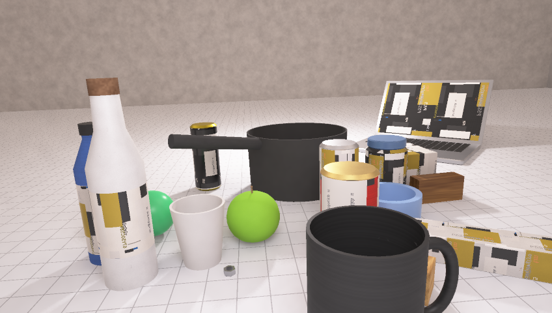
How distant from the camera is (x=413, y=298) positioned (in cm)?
23.9

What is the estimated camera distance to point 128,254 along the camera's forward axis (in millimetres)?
379

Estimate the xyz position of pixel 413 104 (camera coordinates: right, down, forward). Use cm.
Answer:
(43.8, -16.4, 110.0)

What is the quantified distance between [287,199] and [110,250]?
0.324 m

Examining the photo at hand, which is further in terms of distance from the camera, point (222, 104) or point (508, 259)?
point (222, 104)

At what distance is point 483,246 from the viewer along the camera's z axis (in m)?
0.390

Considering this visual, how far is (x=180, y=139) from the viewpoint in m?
0.518

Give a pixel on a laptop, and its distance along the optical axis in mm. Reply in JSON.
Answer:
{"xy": [436, 116], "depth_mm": 1050}

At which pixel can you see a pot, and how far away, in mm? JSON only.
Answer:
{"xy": [276, 158], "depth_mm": 615}

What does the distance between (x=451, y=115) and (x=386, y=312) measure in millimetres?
935

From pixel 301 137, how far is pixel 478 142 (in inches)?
21.08

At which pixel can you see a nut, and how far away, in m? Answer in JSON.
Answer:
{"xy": [229, 270], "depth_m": 0.406}

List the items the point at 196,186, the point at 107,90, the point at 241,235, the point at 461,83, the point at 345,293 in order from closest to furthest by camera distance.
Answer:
1. the point at 345,293
2. the point at 107,90
3. the point at 241,235
4. the point at 196,186
5. the point at 461,83

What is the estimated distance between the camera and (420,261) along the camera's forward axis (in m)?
0.235

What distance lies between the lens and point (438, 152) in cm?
88.8

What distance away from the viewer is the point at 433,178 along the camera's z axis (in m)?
0.593

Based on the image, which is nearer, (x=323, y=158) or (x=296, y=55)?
(x=323, y=158)

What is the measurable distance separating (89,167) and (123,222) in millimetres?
68

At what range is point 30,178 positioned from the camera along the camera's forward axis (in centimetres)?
84.3

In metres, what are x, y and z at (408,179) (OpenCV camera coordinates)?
(0.243, 0.042, 0.635)

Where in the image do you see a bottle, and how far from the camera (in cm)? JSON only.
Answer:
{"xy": [118, 193], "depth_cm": 36.2}
